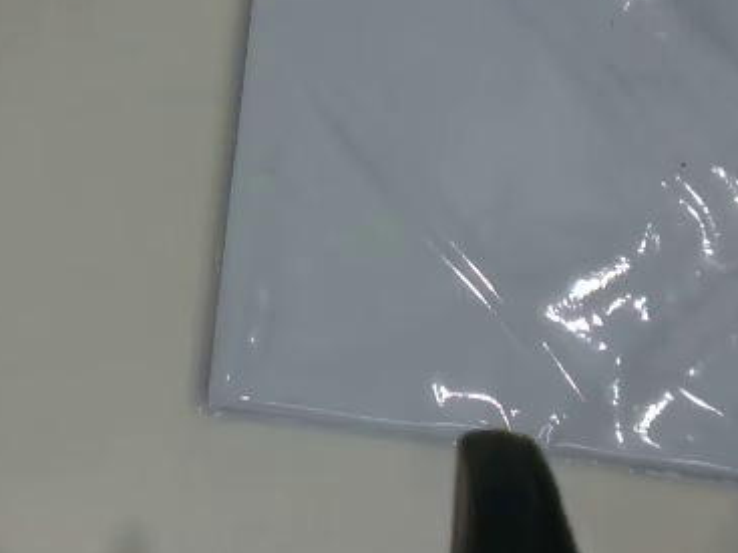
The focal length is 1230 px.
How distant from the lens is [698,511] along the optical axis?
0.468 meters

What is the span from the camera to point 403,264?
1.486ft

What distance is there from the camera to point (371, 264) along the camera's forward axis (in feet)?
1.474

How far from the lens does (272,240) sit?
1.438 ft

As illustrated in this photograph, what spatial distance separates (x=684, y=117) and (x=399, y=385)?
0.511 ft

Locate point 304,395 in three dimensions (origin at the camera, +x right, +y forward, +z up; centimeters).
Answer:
(-2.2, 43.0, -4.1)

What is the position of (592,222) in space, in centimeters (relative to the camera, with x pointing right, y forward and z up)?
(8.4, 47.0, 2.1)

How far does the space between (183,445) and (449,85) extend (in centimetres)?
17.0

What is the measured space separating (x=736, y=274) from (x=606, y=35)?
10.4cm

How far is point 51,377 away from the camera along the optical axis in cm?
40.4

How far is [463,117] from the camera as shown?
0.470 metres

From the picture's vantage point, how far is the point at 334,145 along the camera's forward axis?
0.454 metres

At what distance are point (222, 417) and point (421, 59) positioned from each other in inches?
6.20

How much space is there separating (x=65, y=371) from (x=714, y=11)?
29.2 cm

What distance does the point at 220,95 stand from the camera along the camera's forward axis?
0.447 m

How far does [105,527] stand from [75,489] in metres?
0.016

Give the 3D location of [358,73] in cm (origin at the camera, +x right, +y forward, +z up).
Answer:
(-0.4, 46.4, 7.7)

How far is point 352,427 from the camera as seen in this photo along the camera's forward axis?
434mm
